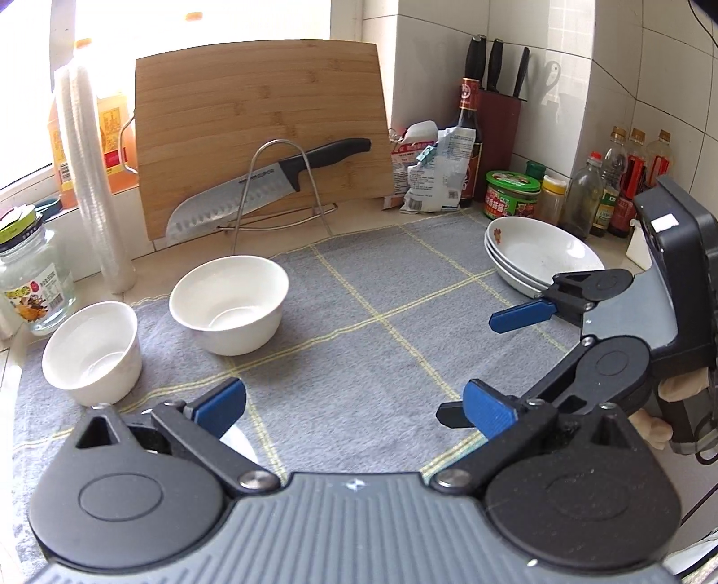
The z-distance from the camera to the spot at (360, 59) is 0.404 m.
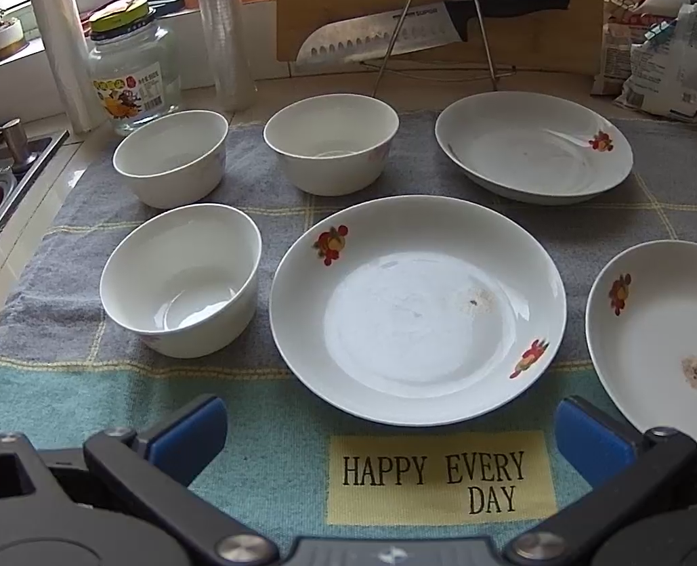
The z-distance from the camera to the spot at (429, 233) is 0.356 m.
